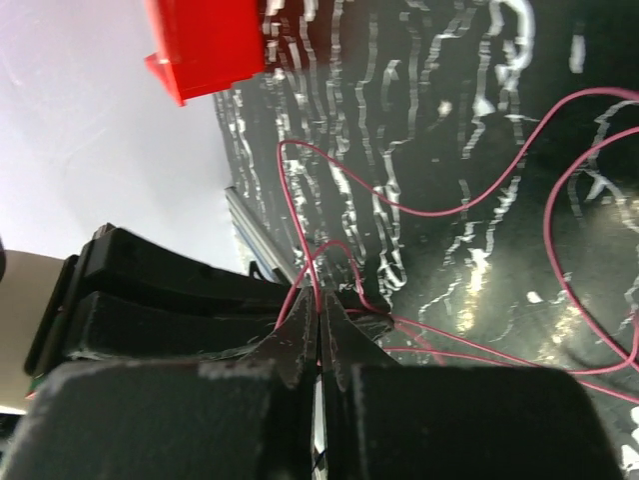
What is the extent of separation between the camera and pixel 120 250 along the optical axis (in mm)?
145

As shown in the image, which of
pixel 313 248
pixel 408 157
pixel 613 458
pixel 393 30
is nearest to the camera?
pixel 613 458

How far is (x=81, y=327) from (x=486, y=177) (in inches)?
6.38

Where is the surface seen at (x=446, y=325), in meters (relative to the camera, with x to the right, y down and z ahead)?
(0.074, 0.049, 0.235)

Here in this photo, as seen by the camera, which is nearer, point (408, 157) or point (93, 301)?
point (93, 301)

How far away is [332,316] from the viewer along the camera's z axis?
11.0 centimetres

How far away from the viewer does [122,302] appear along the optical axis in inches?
5.30

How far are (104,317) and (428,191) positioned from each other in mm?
155

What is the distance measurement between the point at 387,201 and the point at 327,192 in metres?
0.083

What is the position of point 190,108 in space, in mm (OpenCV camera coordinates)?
(-197, -200, 575)

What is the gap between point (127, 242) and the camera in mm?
149

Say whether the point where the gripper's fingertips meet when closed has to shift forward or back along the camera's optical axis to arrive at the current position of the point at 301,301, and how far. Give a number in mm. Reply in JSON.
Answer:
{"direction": "back", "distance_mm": 23}

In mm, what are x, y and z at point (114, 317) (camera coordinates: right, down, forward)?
(-70, 24, 130)

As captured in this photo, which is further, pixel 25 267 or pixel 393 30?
pixel 393 30

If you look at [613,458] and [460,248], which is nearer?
[613,458]

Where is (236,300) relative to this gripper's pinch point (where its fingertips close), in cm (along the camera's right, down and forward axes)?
(-3.4, 0.4, 1.2)

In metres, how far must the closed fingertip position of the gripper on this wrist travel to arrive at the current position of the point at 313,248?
0.245

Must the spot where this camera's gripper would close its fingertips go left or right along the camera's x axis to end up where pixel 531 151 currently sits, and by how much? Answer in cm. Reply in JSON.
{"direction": "right", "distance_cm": 7.8}

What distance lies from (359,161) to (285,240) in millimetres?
237

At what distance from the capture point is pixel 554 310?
0.524 ft

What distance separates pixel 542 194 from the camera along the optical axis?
14.4 cm

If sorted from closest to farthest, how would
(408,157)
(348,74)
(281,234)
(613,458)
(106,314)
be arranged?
(613,458) → (106,314) → (408,157) → (348,74) → (281,234)

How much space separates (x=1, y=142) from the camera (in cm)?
48.6

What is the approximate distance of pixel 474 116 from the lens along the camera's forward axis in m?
0.158

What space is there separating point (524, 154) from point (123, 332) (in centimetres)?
15.6

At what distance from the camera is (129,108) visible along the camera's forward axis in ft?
1.758

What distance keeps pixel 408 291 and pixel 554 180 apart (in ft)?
0.445
